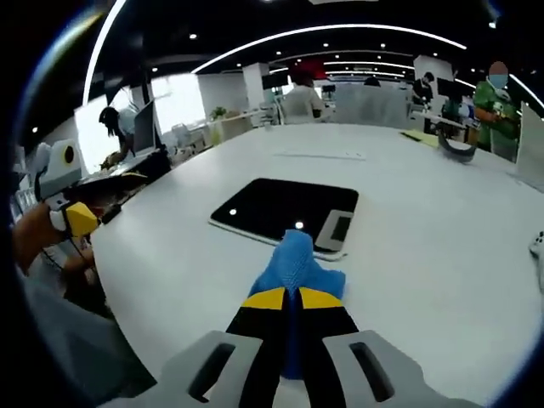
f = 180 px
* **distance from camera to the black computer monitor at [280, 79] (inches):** 121
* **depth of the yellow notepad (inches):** 23
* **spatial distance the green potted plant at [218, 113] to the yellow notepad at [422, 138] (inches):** 162
